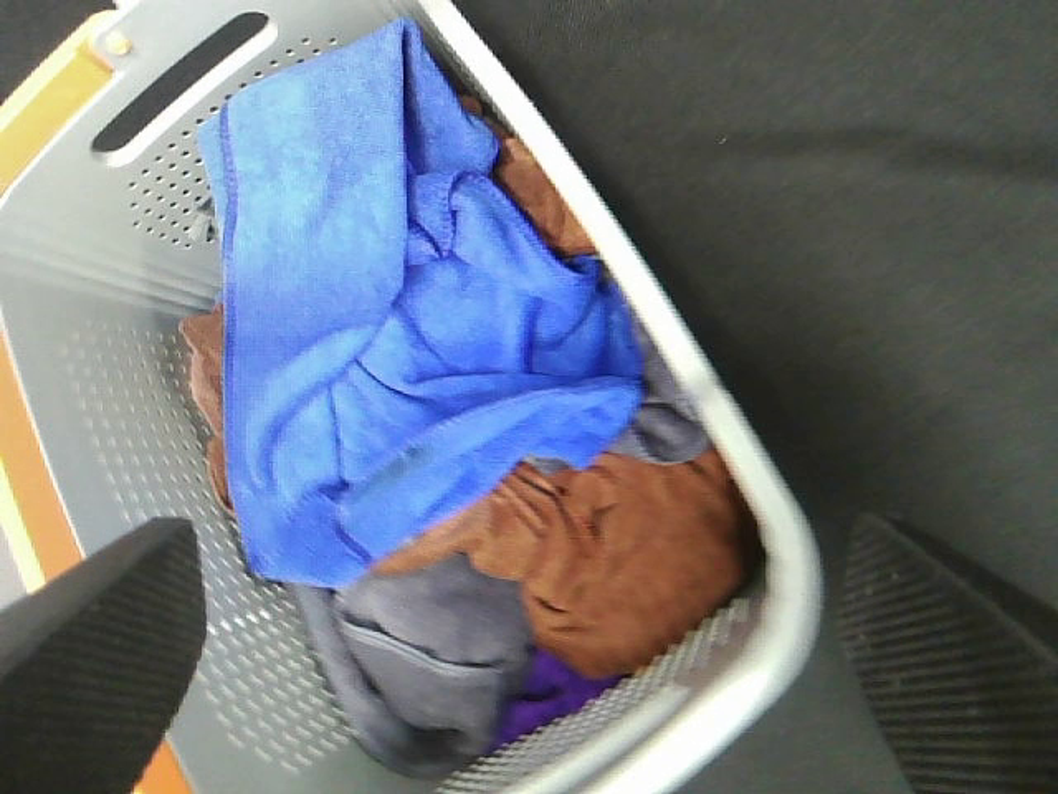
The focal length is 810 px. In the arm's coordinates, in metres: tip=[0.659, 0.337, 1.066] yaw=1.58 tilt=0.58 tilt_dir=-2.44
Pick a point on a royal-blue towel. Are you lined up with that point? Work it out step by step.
Royal-blue towel: at (387, 315)
Where the gripper would land: (755, 467)
Offset right in the image: about -0.172 m
Offset up in the image: about 0.076 m
Image right, in the arm's axes = (cos(yaw), sin(yaw)) = (cos(1.58), sin(1.58)) = (-0.009, 1.000)
Image up, in the arm's axes = (-sin(yaw), cos(yaw)) = (-1.000, -0.009)
Move = offset right * image right + offset up * image up = -0.172 * (-0.009, 1.000) + 0.076 * (-1.000, -0.009) = (-0.074, -0.173) m
Goal = tip + move = (0.659, 0.337) + (-0.074, -0.173) = (0.585, 0.164) m
Distance to move = sqrt((-0.074)^2 + (-0.173)^2) = 0.188 m
Lined up (within 0.02 m)? 0.188 >= 0.02, so no
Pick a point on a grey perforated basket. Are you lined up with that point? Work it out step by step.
Grey perforated basket: at (728, 440)
Where the gripper would land: (755, 467)
Offset right in the image: about 0.009 m (as if seen from straight overhead; perspective puts the point's pixel left of the landing spot)
Offset up in the image: about 0.017 m
Image right, in the arm's axes = (cos(yaw), sin(yaw)) = (cos(1.58), sin(1.58)) = (-0.009, 1.000)
Image up, in the arm's axes = (-sin(yaw), cos(yaw)) = (-1.000, -0.009)
Move = offset right * image right + offset up * image up = 0.009 * (-0.009, 1.000) + 0.017 * (-1.000, -0.009) = (-0.017, 0.009) m
Goal = tip + move = (0.659, 0.337) + (-0.017, 0.009) = (0.642, 0.346) m
Distance to move = sqrt((-0.017)^2 + 0.009^2) = 0.019 m
Lined up (within 0.02 m)? 0.019 < 0.02, so yes
